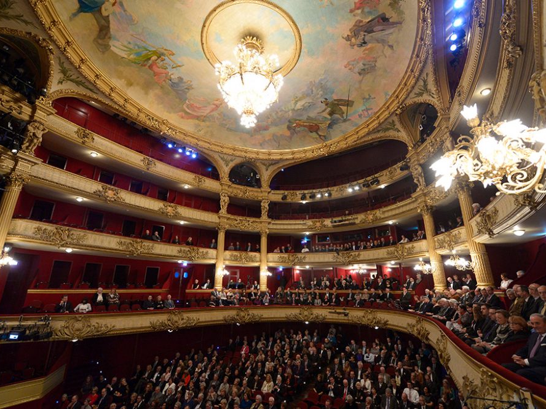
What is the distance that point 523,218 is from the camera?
6718 millimetres

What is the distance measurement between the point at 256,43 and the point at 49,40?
8.77 m

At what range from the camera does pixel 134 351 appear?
13056mm

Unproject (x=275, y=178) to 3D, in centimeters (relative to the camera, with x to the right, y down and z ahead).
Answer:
(20, -239, 2420)

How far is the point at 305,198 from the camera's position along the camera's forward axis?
820 inches

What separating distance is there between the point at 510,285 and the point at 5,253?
56.6ft

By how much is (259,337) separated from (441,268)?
11.0m

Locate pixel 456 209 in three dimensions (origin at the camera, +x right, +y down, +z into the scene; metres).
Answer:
(10.18, 0.29, 14.71)

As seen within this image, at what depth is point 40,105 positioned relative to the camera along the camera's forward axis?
438 inches

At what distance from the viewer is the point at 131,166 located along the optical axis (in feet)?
50.0

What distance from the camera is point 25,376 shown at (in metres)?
10.0

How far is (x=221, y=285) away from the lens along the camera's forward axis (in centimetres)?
1717

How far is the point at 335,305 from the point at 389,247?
479 cm

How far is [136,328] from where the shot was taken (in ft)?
38.6

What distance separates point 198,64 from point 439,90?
464 inches

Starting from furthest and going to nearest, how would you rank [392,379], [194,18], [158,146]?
1. [158,146]
2. [194,18]
3. [392,379]

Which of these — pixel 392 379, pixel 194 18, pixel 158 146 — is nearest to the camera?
pixel 392 379

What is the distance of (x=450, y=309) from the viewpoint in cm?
781

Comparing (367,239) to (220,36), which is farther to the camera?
(367,239)

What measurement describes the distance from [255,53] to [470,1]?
8334mm

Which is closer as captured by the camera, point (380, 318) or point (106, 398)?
point (106, 398)

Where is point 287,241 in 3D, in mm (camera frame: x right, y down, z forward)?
(1205, 3048, 22113)

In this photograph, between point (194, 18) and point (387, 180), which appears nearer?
point (194, 18)
